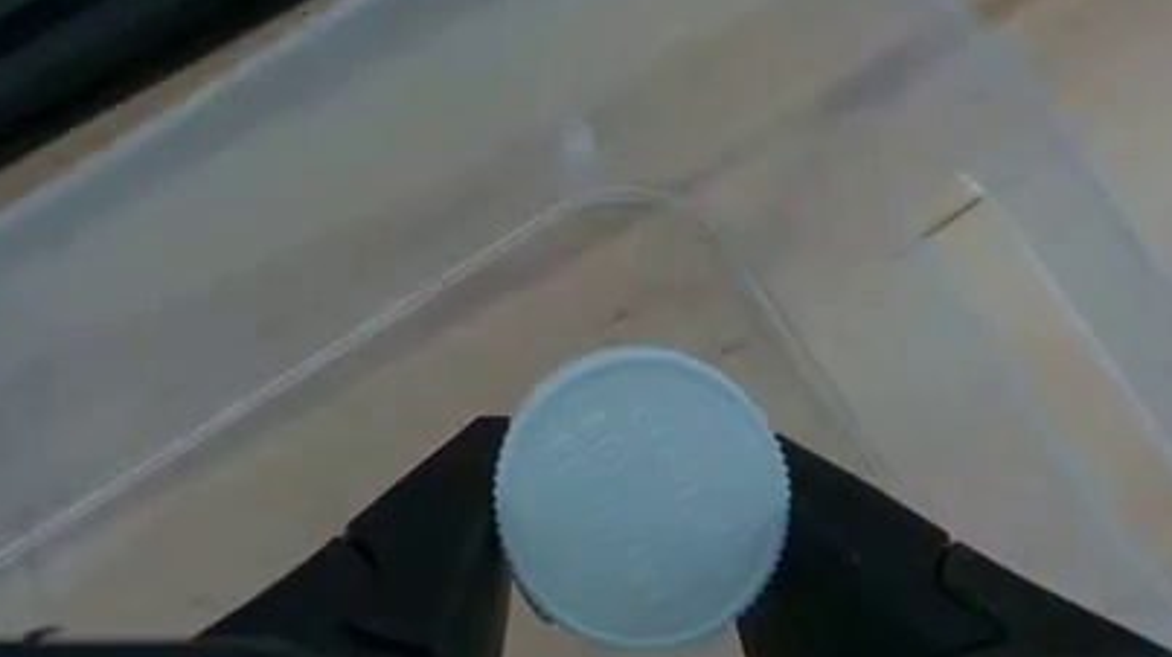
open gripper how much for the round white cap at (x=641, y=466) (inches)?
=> 1.1
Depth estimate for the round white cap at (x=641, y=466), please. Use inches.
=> 3.4
